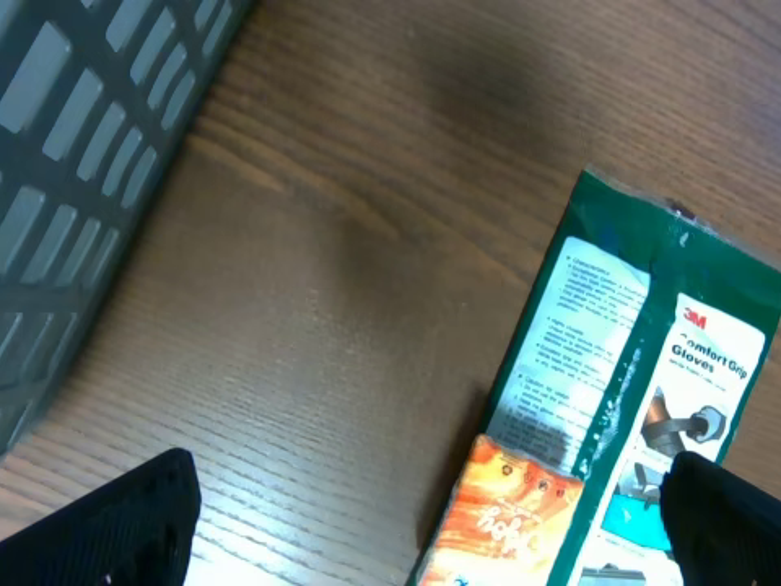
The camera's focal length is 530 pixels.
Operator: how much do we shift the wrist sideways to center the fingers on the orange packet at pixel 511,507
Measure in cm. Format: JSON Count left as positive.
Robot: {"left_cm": -4}
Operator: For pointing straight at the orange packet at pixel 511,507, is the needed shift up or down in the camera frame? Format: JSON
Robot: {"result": "down"}
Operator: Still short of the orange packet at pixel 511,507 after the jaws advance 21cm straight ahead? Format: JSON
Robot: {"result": false}
